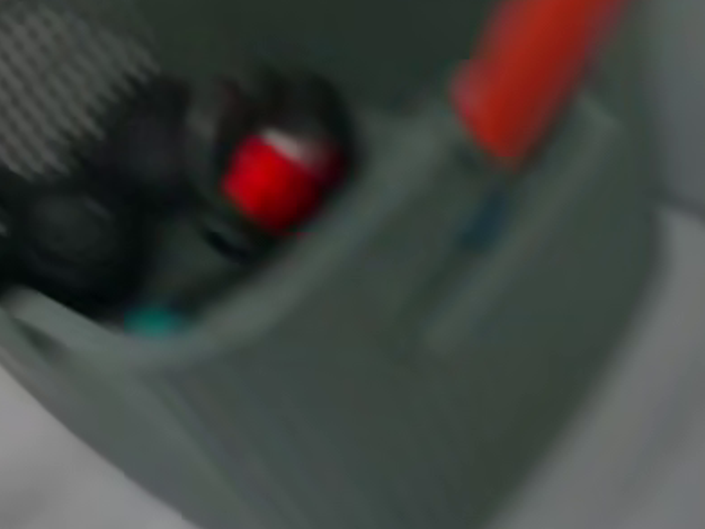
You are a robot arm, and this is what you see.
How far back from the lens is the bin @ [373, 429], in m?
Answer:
0.37
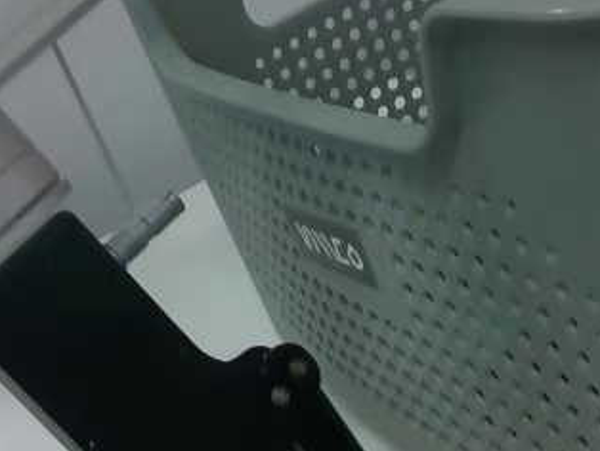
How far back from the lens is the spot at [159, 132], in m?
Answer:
0.86
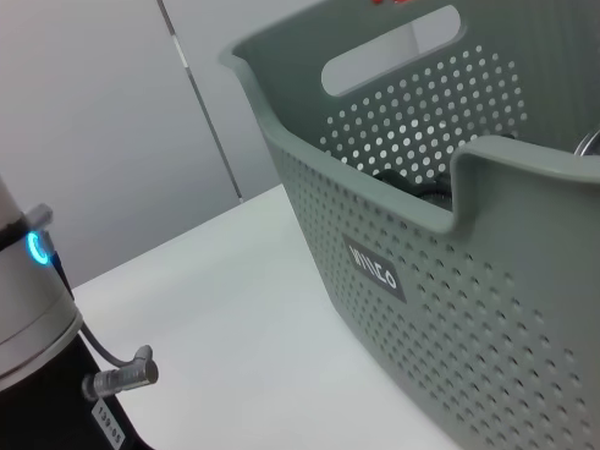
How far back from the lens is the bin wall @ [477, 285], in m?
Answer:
0.26
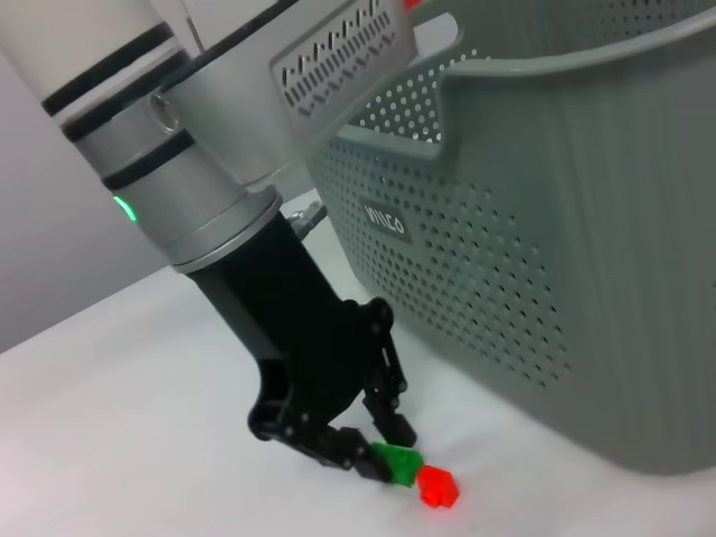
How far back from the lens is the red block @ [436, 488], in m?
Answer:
0.33
